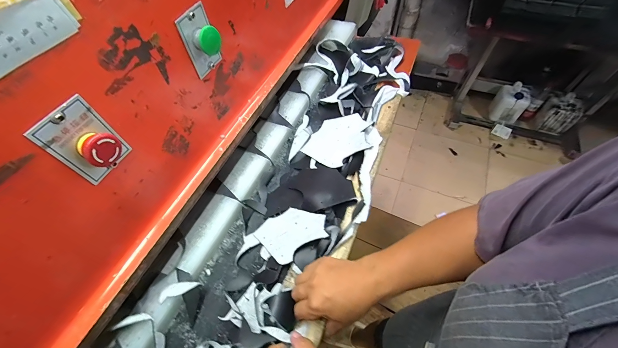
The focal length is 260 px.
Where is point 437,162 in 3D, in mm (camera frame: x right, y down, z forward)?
(861, -77, 1753)

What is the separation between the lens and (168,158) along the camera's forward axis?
406 millimetres

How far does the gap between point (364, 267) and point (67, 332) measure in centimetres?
39.2

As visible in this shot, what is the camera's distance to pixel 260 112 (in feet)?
1.891

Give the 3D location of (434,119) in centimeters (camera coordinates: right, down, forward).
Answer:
(95.4, -41.6, 199.1)

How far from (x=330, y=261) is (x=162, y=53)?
361mm

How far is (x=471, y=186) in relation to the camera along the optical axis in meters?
1.636

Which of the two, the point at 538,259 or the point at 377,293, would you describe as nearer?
the point at 538,259

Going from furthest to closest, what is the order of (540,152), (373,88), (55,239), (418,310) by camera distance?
(540,152)
(373,88)
(418,310)
(55,239)

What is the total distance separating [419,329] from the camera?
19.42 inches

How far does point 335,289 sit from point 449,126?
6.411ft

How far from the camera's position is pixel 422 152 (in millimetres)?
1787

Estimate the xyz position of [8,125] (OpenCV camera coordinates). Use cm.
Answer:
(-26.2, -4.2, 22.9)

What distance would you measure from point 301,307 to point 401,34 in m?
2.143

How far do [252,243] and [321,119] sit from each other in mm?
344

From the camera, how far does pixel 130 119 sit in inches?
13.03

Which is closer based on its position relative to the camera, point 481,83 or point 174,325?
point 174,325

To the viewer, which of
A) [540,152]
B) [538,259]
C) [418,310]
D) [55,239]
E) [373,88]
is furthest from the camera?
[540,152]

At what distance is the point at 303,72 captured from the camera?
716 mm

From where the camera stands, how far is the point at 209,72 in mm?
431

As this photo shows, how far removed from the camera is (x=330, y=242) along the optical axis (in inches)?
17.02

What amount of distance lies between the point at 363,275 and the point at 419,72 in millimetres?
671

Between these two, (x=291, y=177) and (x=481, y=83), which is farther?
(x=481, y=83)
